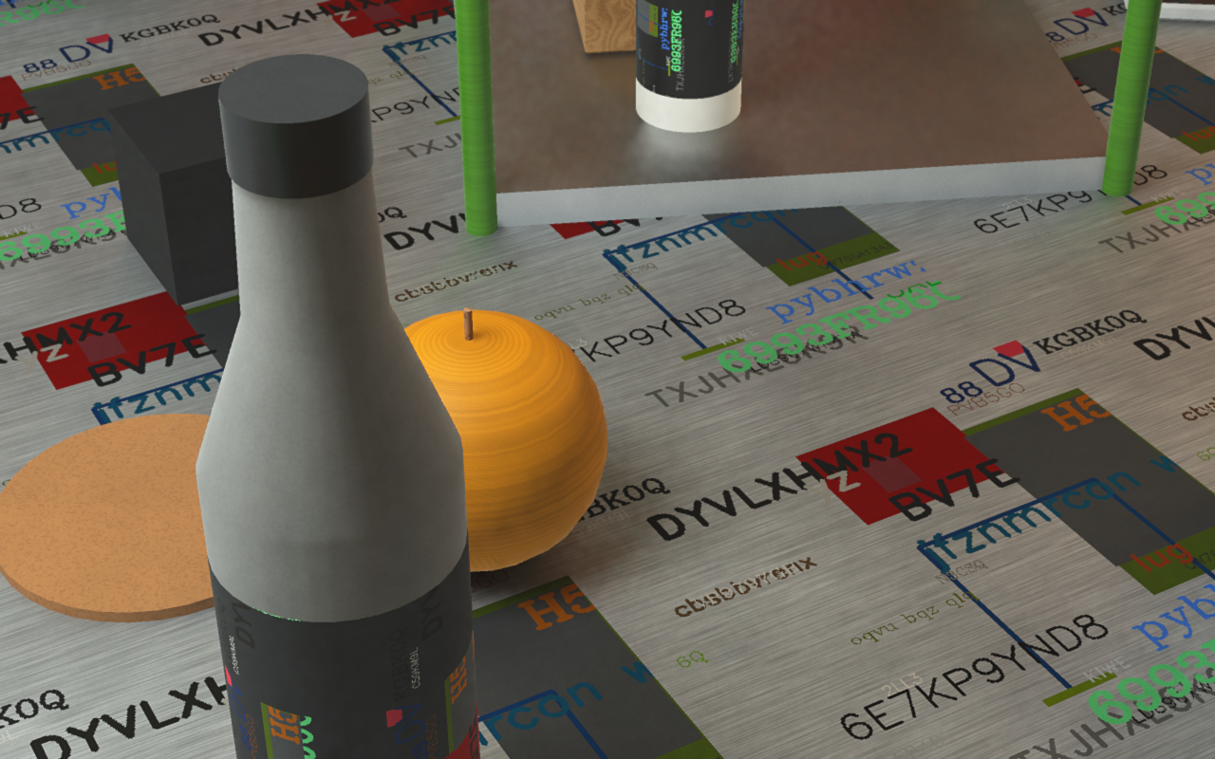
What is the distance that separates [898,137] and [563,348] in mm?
263

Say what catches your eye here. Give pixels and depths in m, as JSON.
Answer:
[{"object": "bottle", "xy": [329, 453], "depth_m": 0.455}]

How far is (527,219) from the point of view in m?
0.833

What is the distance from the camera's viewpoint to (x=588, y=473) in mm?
639

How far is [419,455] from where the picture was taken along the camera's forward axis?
466mm

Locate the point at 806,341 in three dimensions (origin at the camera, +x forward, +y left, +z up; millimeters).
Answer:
(768, -71, 14)

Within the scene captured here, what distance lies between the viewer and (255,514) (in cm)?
46.1

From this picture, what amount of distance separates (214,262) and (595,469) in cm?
21.2

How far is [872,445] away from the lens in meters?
0.717

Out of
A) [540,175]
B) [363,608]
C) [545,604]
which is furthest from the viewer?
[540,175]

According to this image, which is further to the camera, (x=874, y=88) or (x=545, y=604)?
(x=874, y=88)

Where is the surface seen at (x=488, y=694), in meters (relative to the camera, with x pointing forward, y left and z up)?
(0.619, 0.034, -0.091)

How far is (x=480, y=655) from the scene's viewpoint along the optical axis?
24.93 inches

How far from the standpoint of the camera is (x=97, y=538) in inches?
26.46

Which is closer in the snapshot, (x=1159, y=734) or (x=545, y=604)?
(x=1159, y=734)

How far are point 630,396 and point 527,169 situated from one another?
138mm

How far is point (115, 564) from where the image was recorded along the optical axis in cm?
66.2

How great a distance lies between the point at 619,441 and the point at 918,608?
0.124m
